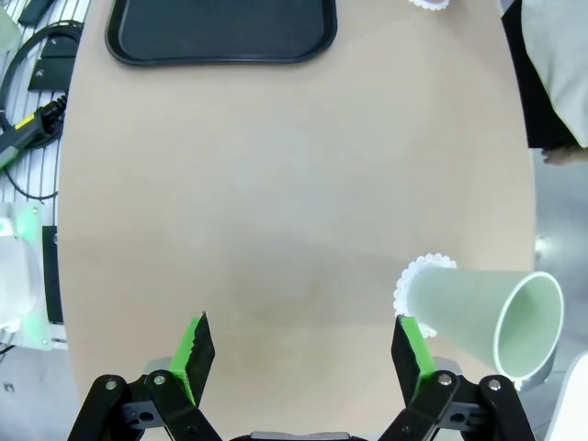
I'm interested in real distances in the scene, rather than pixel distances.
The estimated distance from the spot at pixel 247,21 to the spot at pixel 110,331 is 369 mm.
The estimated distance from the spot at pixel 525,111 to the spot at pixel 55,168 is 896 mm.
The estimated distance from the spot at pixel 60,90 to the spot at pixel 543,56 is 845 mm.
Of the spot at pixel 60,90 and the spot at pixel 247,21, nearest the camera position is the spot at pixel 247,21.
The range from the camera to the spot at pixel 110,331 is 302 mm.
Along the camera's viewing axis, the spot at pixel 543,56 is 428 mm out.
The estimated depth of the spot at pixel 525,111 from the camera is 561 mm.
